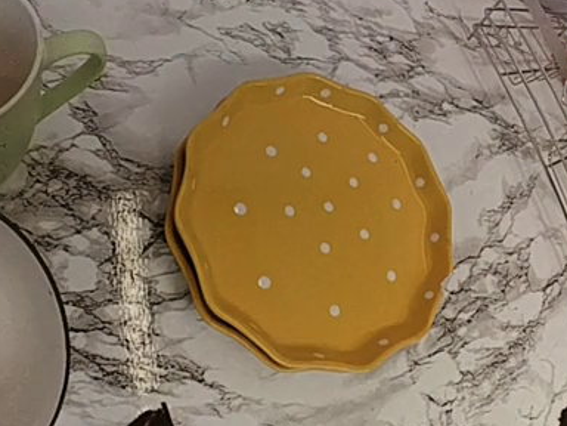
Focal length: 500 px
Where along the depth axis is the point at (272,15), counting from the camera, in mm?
In camera coordinates, the point at (272,15) has a depth of 391 millimeters.
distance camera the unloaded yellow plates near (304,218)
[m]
The range from the camera to the unloaded yellow plates near (304,218) is 0.313 meters.
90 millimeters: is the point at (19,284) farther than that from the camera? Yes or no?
yes
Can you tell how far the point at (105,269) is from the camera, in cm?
The point at (105,269) lies at roughly 27.9 centimeters from the camera.
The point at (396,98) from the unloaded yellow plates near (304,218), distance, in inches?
The distance of the point at (396,98) from the unloaded yellow plates near (304,218) is about 6.8 inches.
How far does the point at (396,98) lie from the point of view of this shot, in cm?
Along the camera's viewing axis, the point at (396,98) is 42.3 centimeters out.
